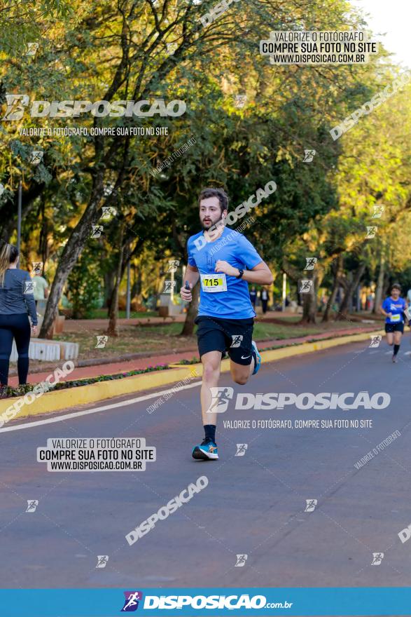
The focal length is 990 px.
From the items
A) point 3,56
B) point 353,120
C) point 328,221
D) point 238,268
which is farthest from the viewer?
point 328,221

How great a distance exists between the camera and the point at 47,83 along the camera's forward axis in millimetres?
15875

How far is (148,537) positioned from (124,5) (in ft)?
51.7

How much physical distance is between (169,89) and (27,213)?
389 inches

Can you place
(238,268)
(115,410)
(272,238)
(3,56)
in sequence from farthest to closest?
(272,238)
(3,56)
(115,410)
(238,268)

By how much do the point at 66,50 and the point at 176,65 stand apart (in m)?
2.09

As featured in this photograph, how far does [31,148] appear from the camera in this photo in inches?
658

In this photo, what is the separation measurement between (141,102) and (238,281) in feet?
38.2

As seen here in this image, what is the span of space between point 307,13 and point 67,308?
2744cm

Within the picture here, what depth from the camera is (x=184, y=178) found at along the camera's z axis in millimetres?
24234

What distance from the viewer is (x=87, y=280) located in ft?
122

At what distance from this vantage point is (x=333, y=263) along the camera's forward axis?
50094 millimetres

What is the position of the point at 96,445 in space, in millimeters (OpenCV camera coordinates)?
(-957, 1200, 8703)

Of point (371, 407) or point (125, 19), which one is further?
point (125, 19)

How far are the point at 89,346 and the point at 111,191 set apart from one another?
4.24 m

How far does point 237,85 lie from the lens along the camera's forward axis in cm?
2077

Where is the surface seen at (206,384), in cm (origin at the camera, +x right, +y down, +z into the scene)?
(1, 62, 809)

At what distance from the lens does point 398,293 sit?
22234 mm

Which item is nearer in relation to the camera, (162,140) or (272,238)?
(162,140)

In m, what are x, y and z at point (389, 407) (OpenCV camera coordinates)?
(2.31, 1.24, 12.47)

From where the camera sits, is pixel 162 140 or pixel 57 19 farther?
pixel 162 140

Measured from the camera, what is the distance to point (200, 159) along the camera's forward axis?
22359mm

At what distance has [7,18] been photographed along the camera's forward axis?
14398 mm
